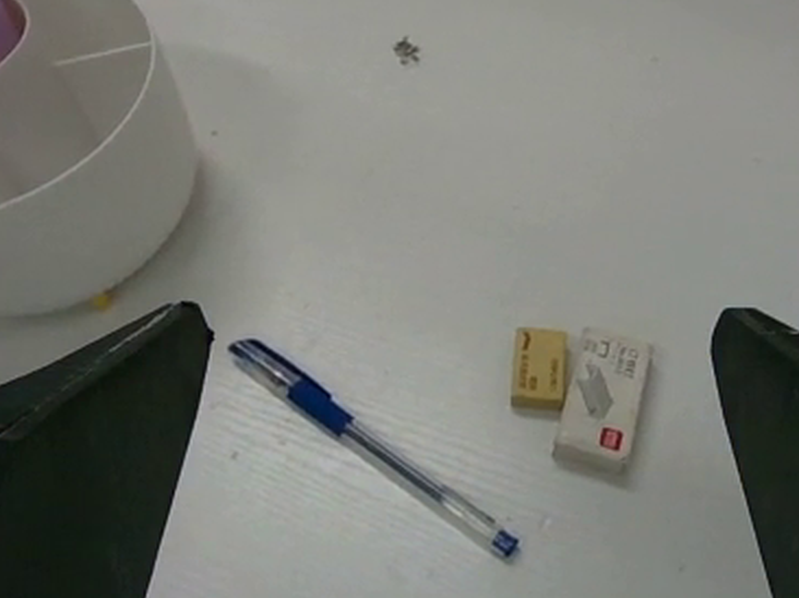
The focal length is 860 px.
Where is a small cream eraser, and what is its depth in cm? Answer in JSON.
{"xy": [599, 422], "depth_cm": 34.1}
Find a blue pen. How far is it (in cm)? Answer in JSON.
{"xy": [254, 356], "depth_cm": 37.2}
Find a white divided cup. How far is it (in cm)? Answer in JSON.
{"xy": [40, 197], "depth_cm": 32.3}
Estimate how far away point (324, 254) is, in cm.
41.1
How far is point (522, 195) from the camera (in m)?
0.428
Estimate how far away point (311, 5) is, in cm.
51.7
